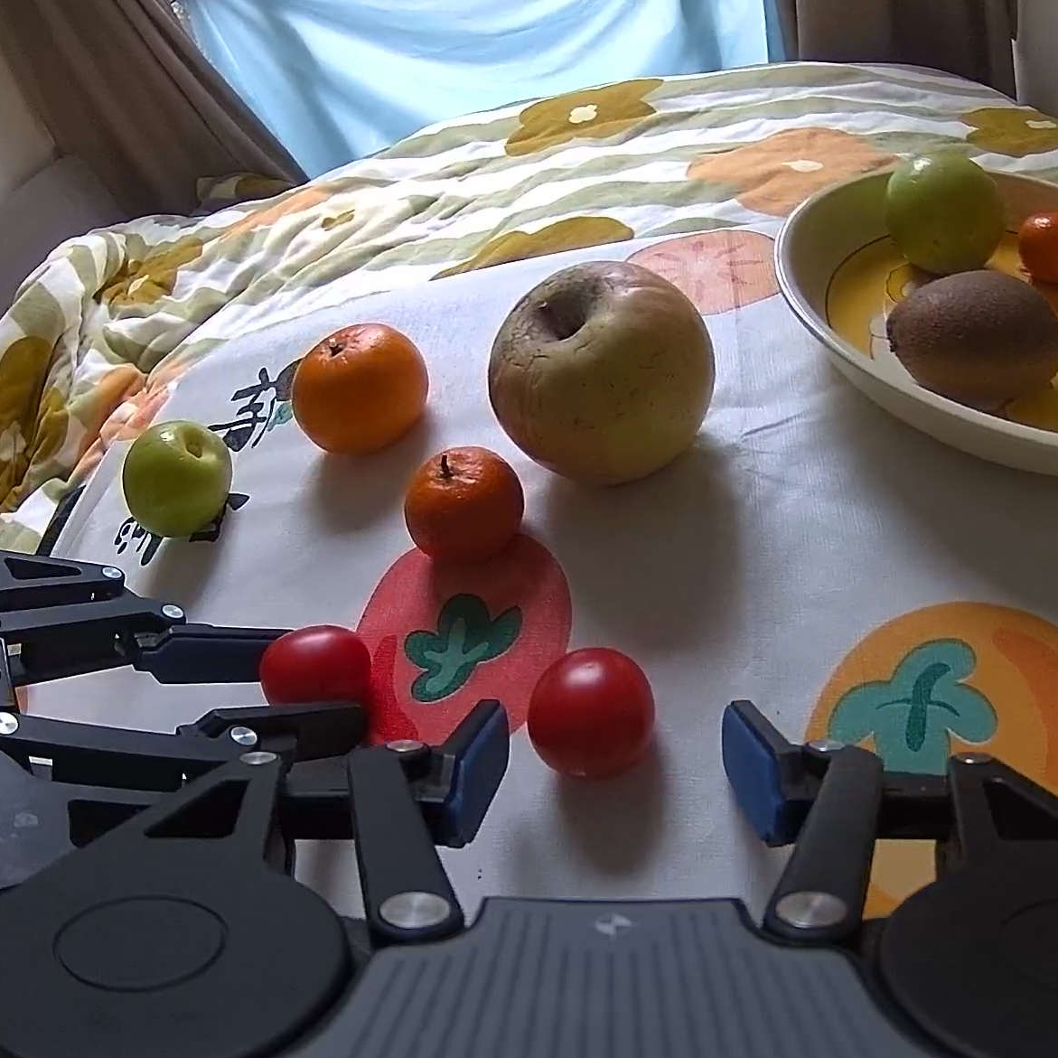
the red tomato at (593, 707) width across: 1.2 inches
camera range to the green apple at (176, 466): 9.5 inches
